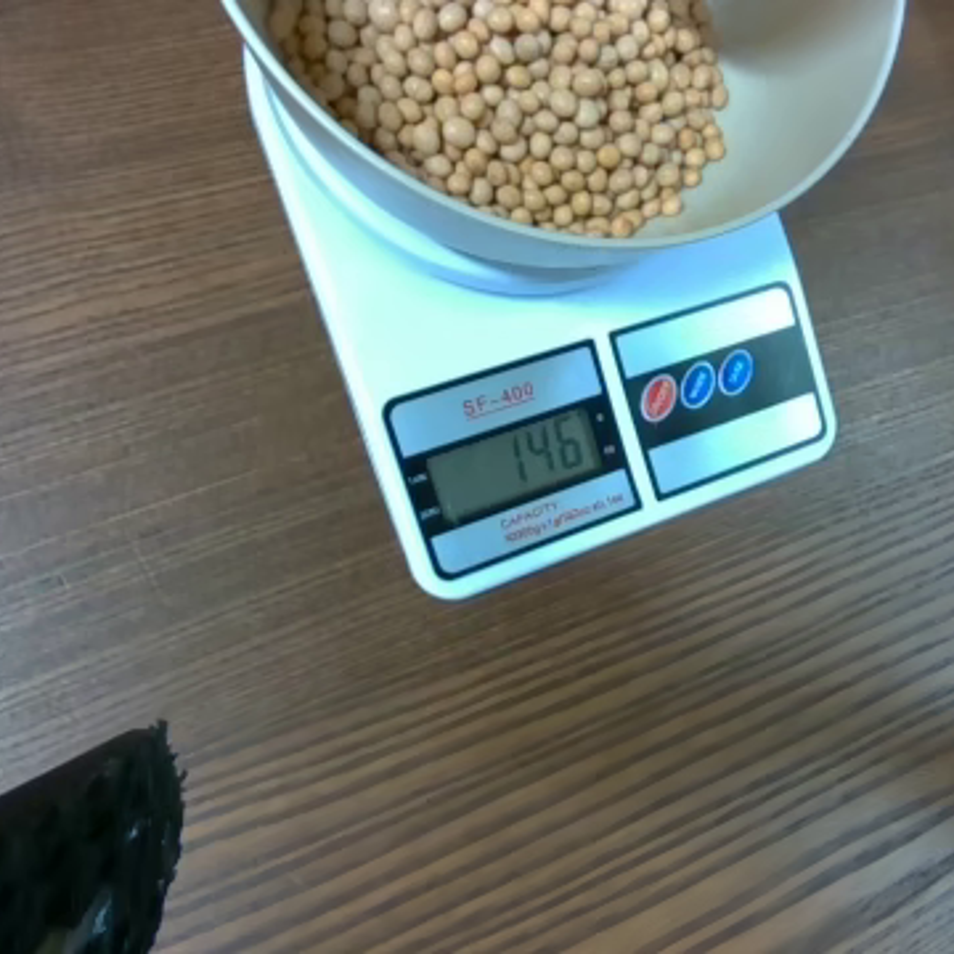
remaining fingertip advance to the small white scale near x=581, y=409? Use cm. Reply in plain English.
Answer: The approach depth from the fingertips to the small white scale near x=581, y=409 is about 17.6 cm.
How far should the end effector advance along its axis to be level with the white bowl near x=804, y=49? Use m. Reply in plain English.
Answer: The forward distance from the fingertips along the tool axis to the white bowl near x=804, y=49 is 0.190 m.
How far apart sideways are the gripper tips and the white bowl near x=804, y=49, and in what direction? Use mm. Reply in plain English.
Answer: In the left-right direction, the white bowl near x=804, y=49 is displaced from the claw by 56 mm right.
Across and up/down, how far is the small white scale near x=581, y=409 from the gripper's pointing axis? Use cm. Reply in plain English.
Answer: The in-plane displacement from the gripper axis to the small white scale near x=581, y=409 amounts to 0.5 cm left and 2.5 cm down.
